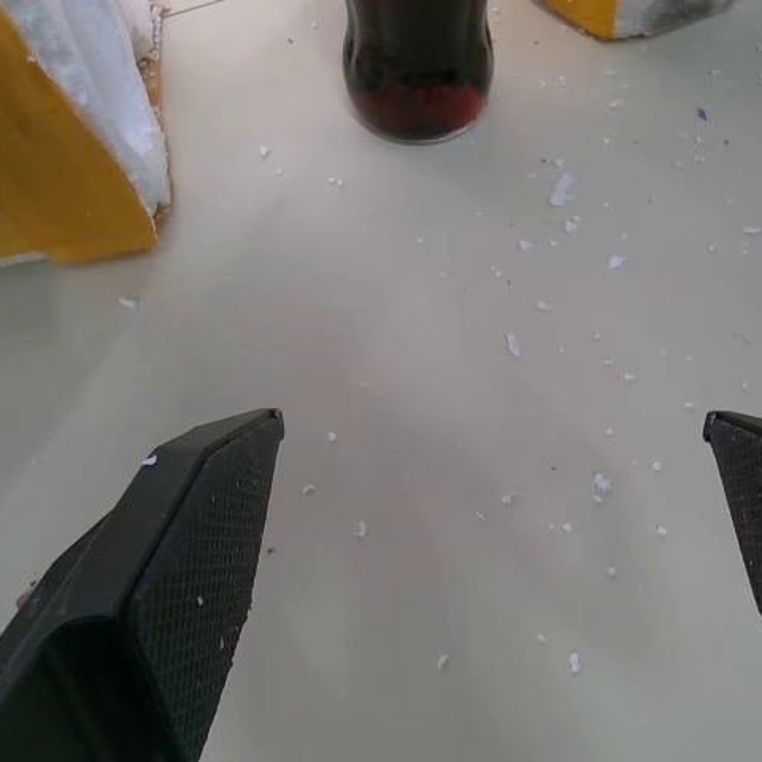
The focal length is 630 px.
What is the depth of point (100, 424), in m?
0.18
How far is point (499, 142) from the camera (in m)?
0.24
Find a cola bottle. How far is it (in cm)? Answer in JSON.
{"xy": [418, 62], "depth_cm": 21.1}
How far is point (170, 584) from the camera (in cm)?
6.4
